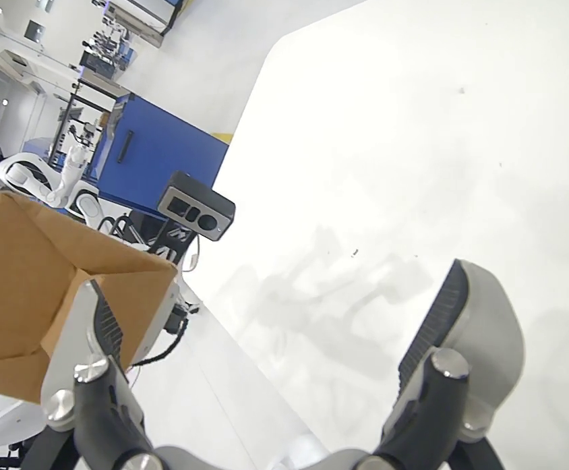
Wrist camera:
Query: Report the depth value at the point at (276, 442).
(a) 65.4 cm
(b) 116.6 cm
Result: b
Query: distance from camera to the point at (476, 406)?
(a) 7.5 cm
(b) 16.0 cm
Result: a
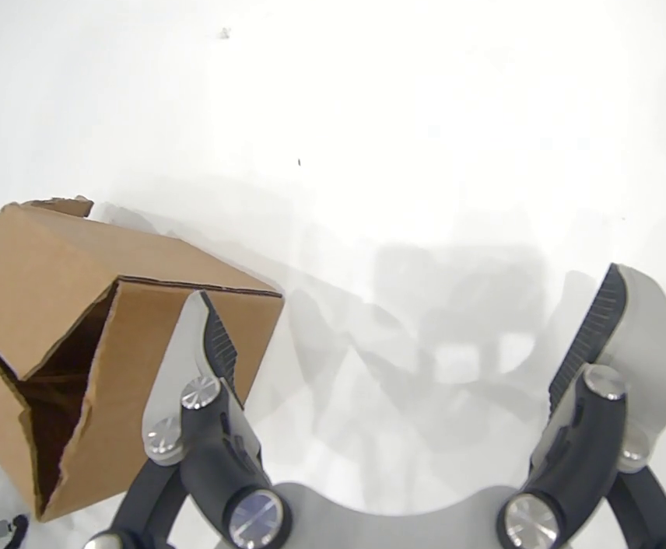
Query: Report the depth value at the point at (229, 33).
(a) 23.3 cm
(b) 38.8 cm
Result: a
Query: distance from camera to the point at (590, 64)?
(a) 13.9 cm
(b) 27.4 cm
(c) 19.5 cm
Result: a
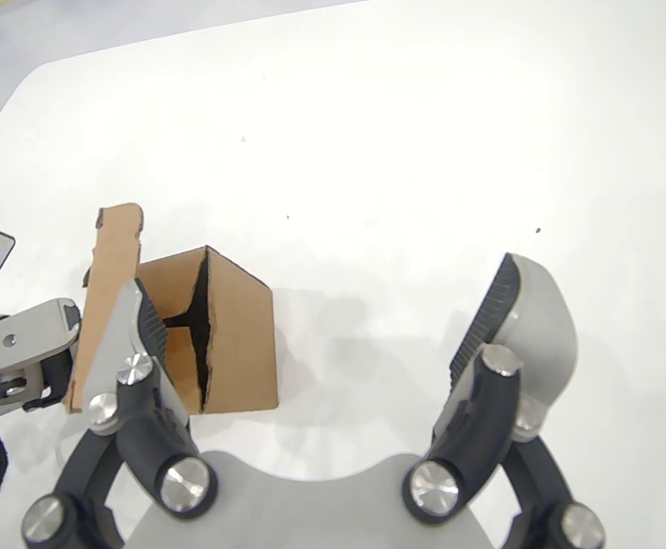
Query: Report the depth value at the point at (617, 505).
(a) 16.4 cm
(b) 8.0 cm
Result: a
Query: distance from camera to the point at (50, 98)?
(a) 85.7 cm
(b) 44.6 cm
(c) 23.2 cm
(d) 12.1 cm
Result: b
